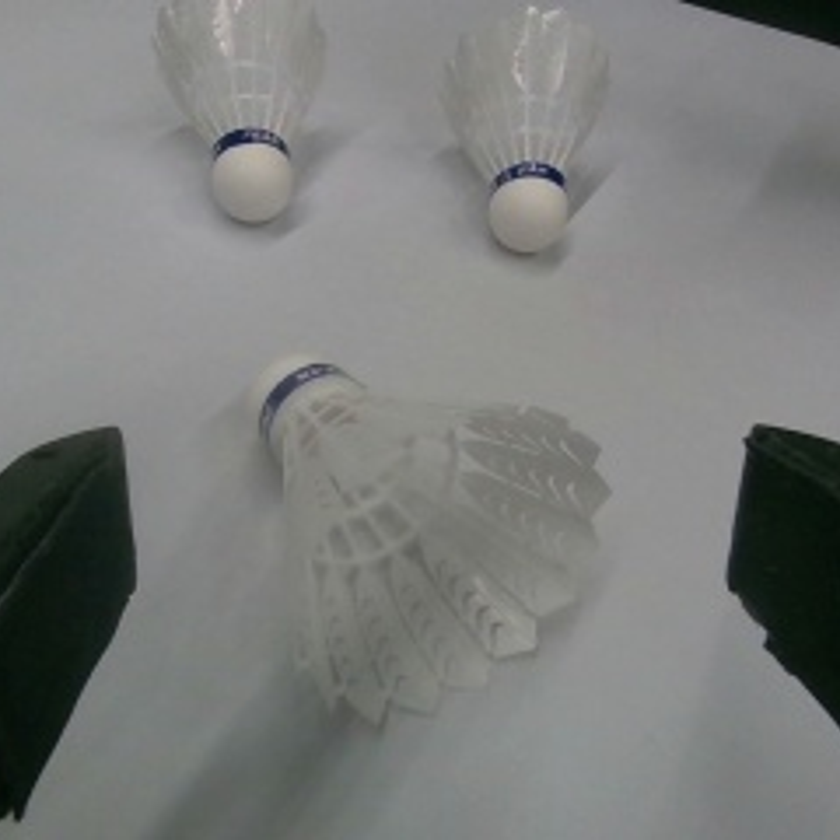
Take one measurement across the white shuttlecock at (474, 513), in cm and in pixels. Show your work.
Real size: about 6.8 cm
Edges: (285, 549), (608, 489)
Size in pixels = sqrt((608 - 285)^2 + (549 - 489)^2) = 329 px
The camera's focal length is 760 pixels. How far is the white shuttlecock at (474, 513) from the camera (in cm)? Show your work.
Depth = focal length * real size / size in pixels = 760 * 6.8 / 329 = 15.7 cm
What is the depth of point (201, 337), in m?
0.211
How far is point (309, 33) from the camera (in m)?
0.265
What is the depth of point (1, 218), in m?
0.240
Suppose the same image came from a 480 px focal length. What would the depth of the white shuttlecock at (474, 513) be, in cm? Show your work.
Depth = focal length * real size / size in pixels = 480 * 6.8 / 329 = 9.9 cm
